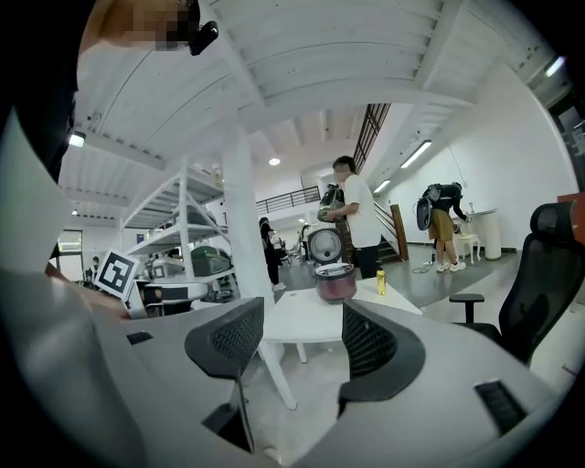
Point to the cooker, then give the depth in meters. Don't guess: give missing if it isn't shown.
(335, 281), 0.70 m
Quick check: how far is the point at (243, 198) from the point at (218, 198)?
0.45 m
What is the distance between the camera and the point at (319, 317)?
0.67 m
